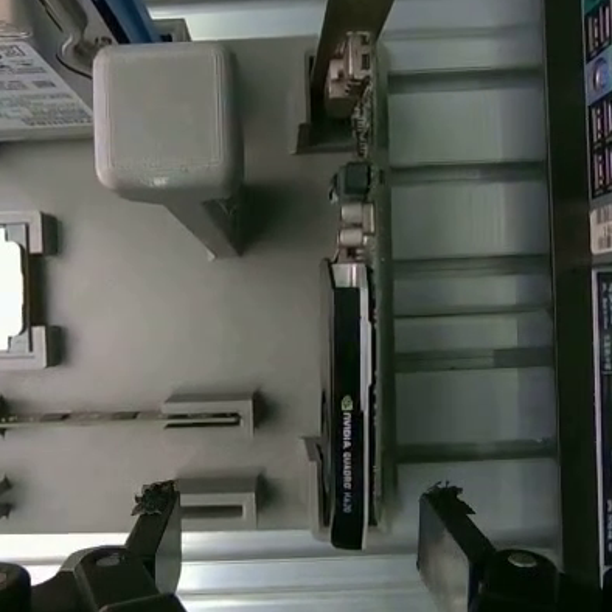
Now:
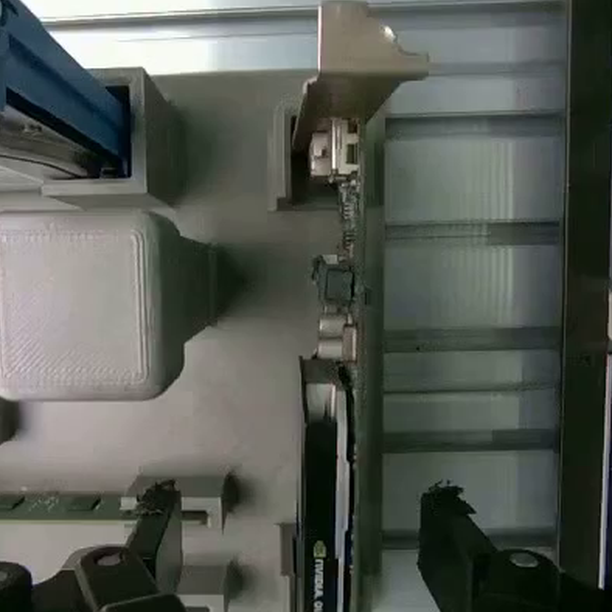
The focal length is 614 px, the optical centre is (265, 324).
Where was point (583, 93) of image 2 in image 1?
[556, 44]
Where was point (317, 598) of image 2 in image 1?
[346, 449]
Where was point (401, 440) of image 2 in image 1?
[411, 360]
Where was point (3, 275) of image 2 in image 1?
[114, 85]
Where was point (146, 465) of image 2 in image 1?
[179, 385]
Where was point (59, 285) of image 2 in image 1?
[157, 90]
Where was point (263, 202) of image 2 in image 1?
[284, 146]
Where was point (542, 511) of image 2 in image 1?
[542, 424]
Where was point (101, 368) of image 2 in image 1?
[188, 153]
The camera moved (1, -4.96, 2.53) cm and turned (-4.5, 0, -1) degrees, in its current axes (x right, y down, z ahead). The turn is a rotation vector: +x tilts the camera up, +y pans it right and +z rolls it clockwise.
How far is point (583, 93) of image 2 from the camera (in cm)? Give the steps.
Match in image 1: (556, 44)
Lens distortion: small
Corrected for the turn = (556, 44) rotated by (4.5, 0, 1) degrees = (573, -11)
Disparity in y = -11 - 93 = -104 px
Pixels from centre = -11 - 324 = -335 px
Depth = (focal length * move down - pixels from centre * move ahead) / disparity = (614 * (-4.96) - (-335) * 2.53) / (-104) = (-3045.44 - (-847.55)) / (-104) = -2197.89 / (-104) = 21.1 cm
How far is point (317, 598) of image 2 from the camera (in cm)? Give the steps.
Match in image 1: (346, 449)
Lens distortion: small
Corrected for the turn = (346, 449) rotated by (4.5, 0, 1) degrees = (343, 401)
Disparity in y = 401 - 598 = -197 px
Pixels from centre = 401 - 324 = 77 px
Depth = (focal length * move down - pixels from centre * move ahead) / disparity = (614 * (-4.96) - 77 * 2.53) / (-197) = (-3045.44 - 194.81) / (-197) = -3240.25 / (-197) = 16.4 cm
